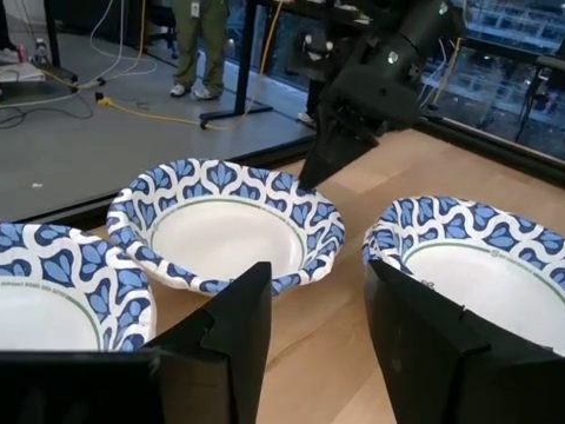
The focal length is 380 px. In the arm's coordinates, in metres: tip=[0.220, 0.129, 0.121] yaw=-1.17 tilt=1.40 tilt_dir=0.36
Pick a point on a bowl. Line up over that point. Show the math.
Bowl: pixel (206, 217)
Where the gripper would land: below the image
Gap right in the image ≈ -0.057 m
Gap up in the image ≈ 0.221 m
Image right, in the arm's axes = (cos(yaw), sin(yaw)) = (cos(-1.17), sin(-1.17)) = (0.390, -0.921)
Image up, in the arm's axes = (-sin(yaw), cos(yaw)) = (0.921, 0.390)
Move = gap right * image right + gap up * image up = -0.057 * (0.390, -0.921) + 0.221 * (0.921, 0.390) = (0.181, 0.139) m
New position = tip + move = (0.220, 0.129) + (0.181, 0.139) = (0.401, 0.268) m
Length of the move = sqrt(0.181^2 + 0.139^2) = 0.228 m
Lined up to begin with (within 0.02 m)? 0.228 >= 0.02, so no
